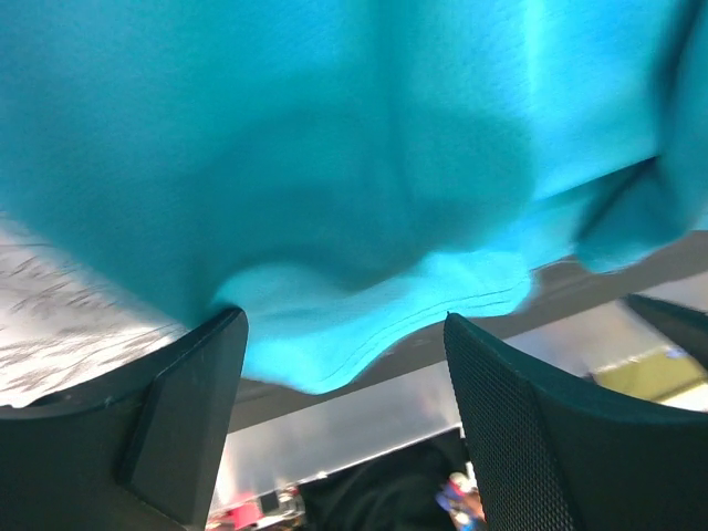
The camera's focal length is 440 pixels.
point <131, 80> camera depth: 2.9 inches
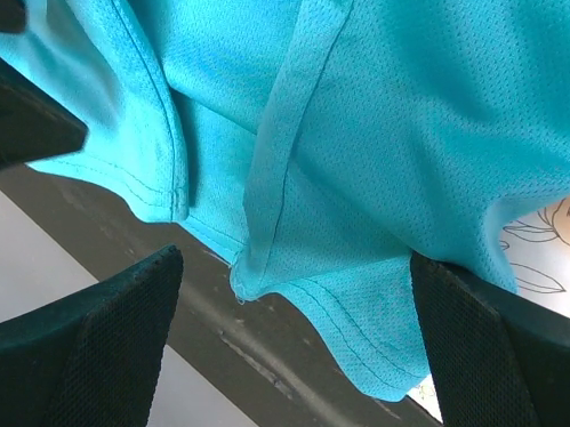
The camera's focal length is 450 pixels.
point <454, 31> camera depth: 3.9 inches
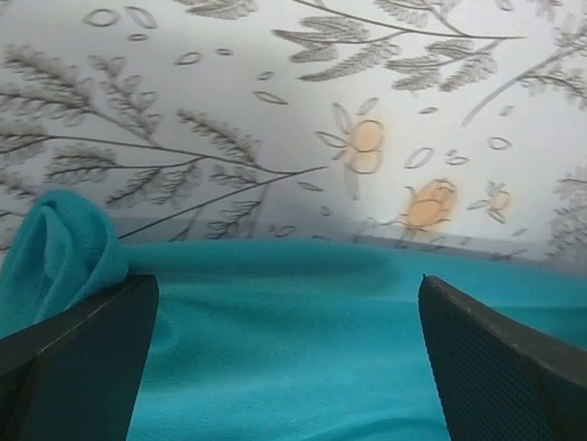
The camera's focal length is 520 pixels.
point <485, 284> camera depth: 7.7 inches
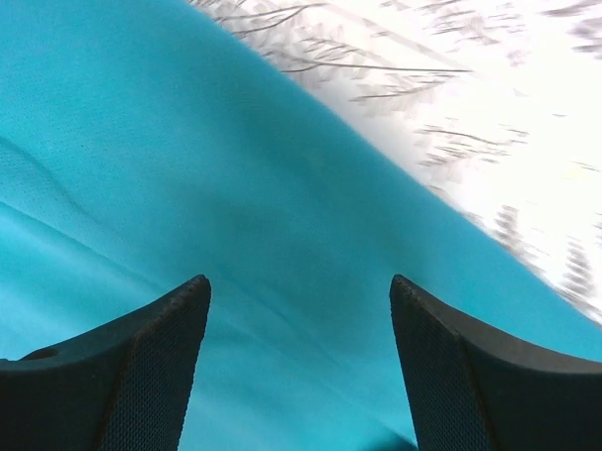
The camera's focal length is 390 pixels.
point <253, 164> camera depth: 6.5 inches
